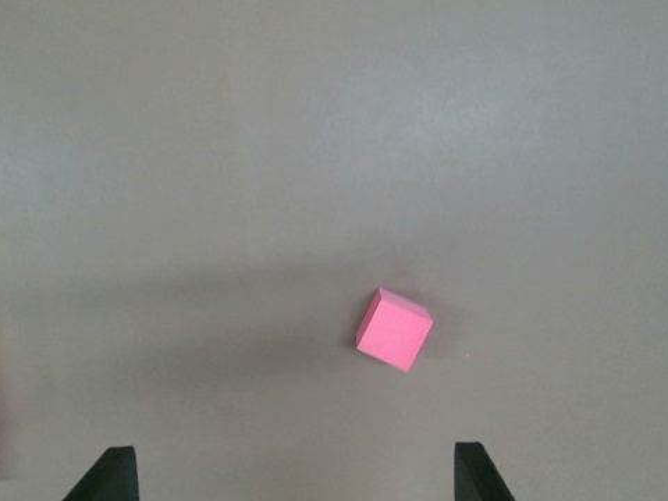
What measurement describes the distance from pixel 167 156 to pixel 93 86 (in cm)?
11.0

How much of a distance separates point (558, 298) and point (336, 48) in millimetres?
368

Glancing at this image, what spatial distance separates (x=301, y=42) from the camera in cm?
57.6

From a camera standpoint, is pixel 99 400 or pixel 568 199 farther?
pixel 99 400

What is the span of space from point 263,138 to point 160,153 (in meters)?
0.117

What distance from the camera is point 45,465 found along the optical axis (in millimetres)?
655

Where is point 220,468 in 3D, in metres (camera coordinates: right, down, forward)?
(-0.137, 0.264, 0.645)

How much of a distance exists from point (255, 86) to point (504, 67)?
10.49 inches

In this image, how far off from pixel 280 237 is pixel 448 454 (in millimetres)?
323

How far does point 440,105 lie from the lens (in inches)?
22.80

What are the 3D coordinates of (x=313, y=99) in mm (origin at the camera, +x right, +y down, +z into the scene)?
(-22, -163, 584)

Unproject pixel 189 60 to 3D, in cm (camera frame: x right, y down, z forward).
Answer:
(-15.6, -20.6, 58.4)

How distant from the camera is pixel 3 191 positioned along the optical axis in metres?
0.612

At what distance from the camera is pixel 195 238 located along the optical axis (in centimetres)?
60.9

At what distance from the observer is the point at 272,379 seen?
627mm

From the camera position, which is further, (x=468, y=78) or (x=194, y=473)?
(x=194, y=473)

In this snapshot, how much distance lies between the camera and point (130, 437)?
645 millimetres

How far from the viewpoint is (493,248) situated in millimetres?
597

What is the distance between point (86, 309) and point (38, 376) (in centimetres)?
10.7

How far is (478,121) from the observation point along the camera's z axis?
1.902 ft
